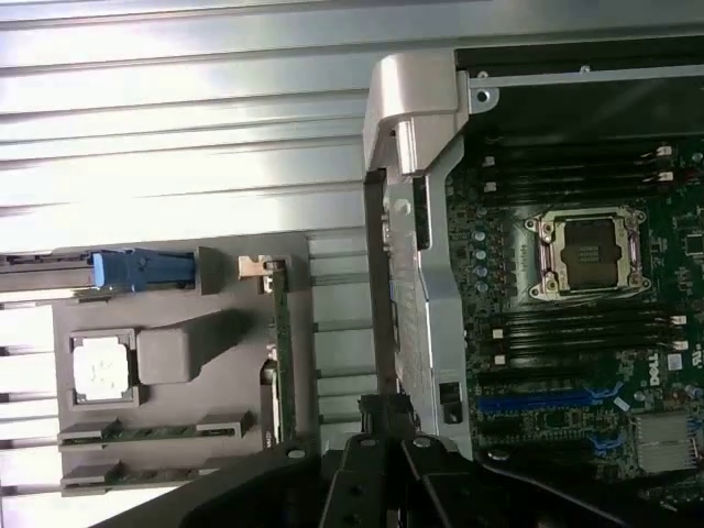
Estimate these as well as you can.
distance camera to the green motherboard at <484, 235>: 0.355 m.
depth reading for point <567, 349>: 0.356 m.
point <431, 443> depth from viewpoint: 0.110 m.
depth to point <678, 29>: 0.367 m.
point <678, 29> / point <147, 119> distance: 0.462 m.
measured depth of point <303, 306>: 0.370 m.
